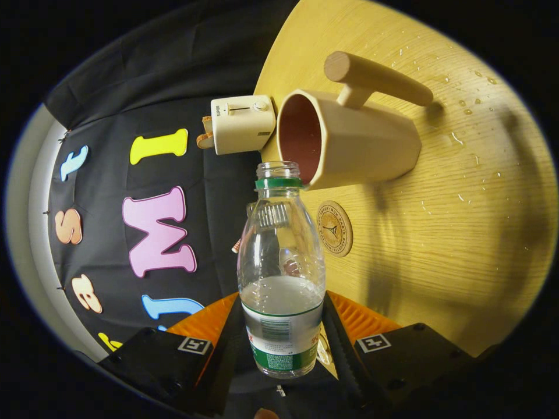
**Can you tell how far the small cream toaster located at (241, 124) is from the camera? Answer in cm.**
37.7cm.

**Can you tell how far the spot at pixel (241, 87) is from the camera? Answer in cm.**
75.9cm.

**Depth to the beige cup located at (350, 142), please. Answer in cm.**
9.3cm.

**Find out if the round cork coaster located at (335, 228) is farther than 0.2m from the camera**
Yep.

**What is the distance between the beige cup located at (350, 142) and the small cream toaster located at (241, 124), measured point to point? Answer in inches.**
14.0in.

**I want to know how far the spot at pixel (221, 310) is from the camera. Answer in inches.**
4.2in.

